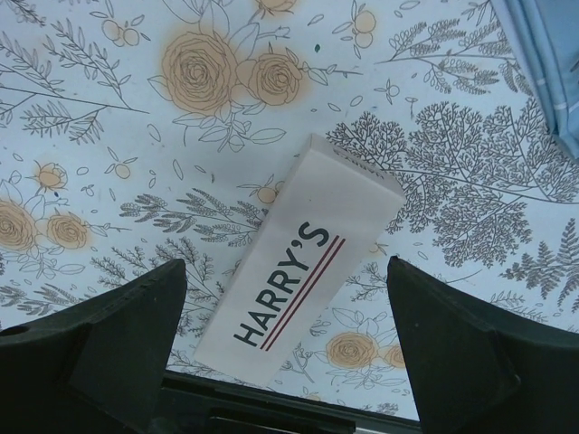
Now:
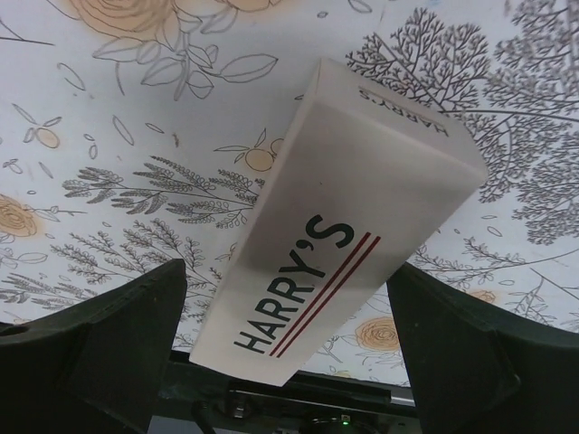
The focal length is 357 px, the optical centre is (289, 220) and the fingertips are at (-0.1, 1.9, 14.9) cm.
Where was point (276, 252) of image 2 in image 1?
[277, 250]
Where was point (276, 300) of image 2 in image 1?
[272, 291]
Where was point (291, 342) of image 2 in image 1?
[279, 333]
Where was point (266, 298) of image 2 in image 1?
[265, 290]
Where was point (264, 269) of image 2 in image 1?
[267, 264]
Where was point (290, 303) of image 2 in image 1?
[282, 294]
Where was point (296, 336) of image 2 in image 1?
[283, 327]
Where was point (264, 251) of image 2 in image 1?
[269, 249]
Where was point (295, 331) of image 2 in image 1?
[283, 321]
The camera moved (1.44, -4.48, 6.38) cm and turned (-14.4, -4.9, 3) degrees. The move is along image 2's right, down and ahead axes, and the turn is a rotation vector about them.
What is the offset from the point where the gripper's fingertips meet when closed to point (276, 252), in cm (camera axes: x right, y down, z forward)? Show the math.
In image 1: (277, 250)
Lens distortion: small
Without the rotation = (277, 250) rotated by (14.4, 4.9, -3) degrees = (307, 159)
Parallax in y = 159 - 252 = -93 px
Pixels from centre = 159 - 220 = -61 px
Depth = (focal length × move down - pixels from centre × move ahead) / parallax = (357 × (-4.48) - (-61) × 6.38) / (-93) = (-1599.36 - (-389.18)) / (-93) = -1210.18 / (-93) = 13.0 cm
Right of the camera = (x - centre x) × depth / focal length = (276 - 289) × 13.0 / 357 = -0.5 cm
Down from the camera = (y - centre y) × depth / focal length = (252 - 220) × 13.0 / 357 = 1.2 cm
From the fingertips = (right, down, depth) - fingertips = (-0.5, 1.2, 13.0) - (-0.1, 1.9, 14.9) = (-0.4, -0.7, -1.9) cm
If I closed now, would that point be between the fingertips? no
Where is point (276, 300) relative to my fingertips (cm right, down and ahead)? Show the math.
In image 1: (272, 291)
Lens distortion: small
Without the rotation = (272, 291) rotated by (14.4, 4.9, -3) degrees = (304, 200)
Parallax in y = 200 - 300 = -100 px
Pixels from centre = 200 - 220 = -20 px
Depth = (focal length × move down - pixels from centre × move ahead) / parallax = (357 × (-4.48) - (-20) × 6.38) / (-100) = (-1599.36 - (-127.6)) / (-100) = -1471.76 / (-100) = 14.7 cm
Right of the camera = (x - centre x) × depth / focal length = (276 - 289) × 14.7 / 357 = -0.5 cm
Down from the camera = (y - centre y) × depth / focal length = (300 - 220) × 14.7 / 357 = 3.3 cm
From the fingertips = (right, down, depth) - fingertips = (-0.5, 3.3, 14.7) - (-0.1, 1.9, 14.9) = (-0.4, 1.4, -0.2) cm
If I closed now, would that point be between the fingertips? yes
